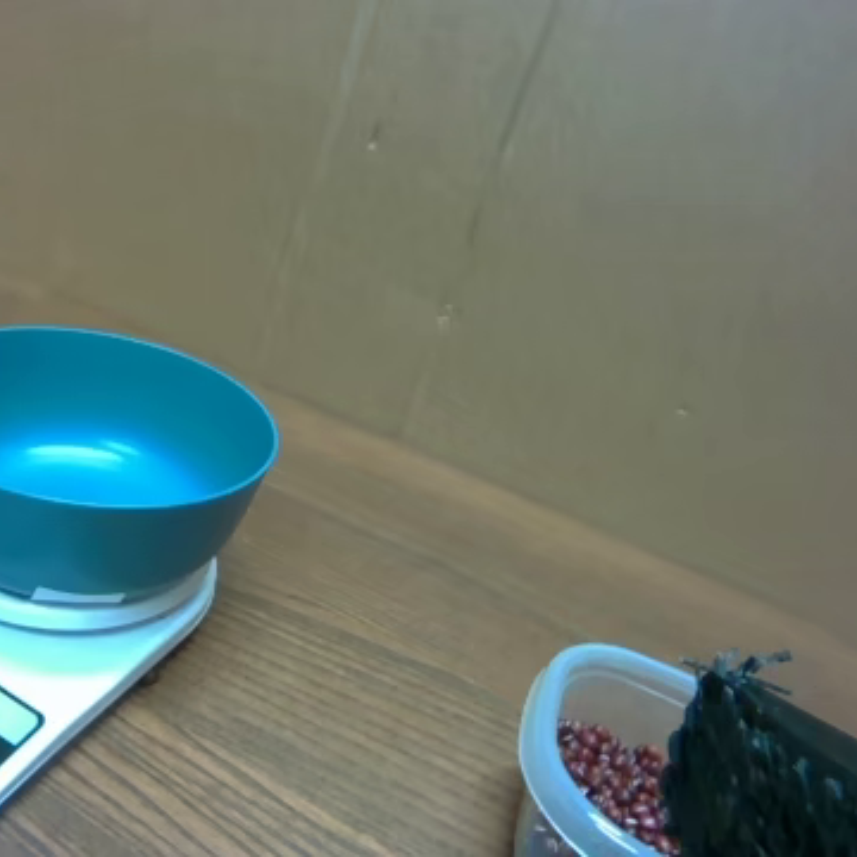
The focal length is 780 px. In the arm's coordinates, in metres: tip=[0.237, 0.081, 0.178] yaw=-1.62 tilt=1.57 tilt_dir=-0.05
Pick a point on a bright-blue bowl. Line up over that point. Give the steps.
Bright-blue bowl: pixel (86, 448)
Going straight down, the gripper lands: below the picture
Error right in the picture ~ -0.088 m
Error up in the picture ~ 0.298 m
Picture right, in the arm's axes = (cos(yaw), sin(yaw)) = (cos(-1.62), sin(-1.62)) = (-0.049, -0.999)
Picture up, in the arm's axes = (-sin(yaw), cos(yaw)) = (0.999, -0.049)
Move = error right * picture right + error up * picture up = -0.088 * (-0.049, -0.999) + 0.298 * (0.999, -0.049) = (0.302, 0.073) m
Goal = tip + move = (0.237, 0.081) + (0.302, 0.073) = (0.539, 0.154) m
Distance to move = sqrt(0.302**2 + 0.073**2) = 0.311 m
Lined up before moving (within 0.02 m)? 0.311 >= 0.02, so no
